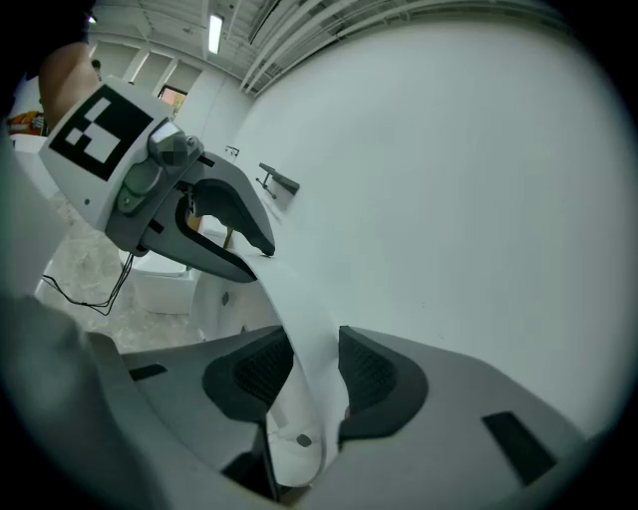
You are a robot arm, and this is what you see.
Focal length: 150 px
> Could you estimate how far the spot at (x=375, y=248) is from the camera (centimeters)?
34.0
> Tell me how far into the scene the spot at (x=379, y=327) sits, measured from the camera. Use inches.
11.8
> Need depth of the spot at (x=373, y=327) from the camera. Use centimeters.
30.9
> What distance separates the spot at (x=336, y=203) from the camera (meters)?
0.442
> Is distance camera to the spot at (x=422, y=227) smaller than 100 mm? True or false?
False
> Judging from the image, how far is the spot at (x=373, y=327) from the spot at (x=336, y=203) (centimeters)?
35.1
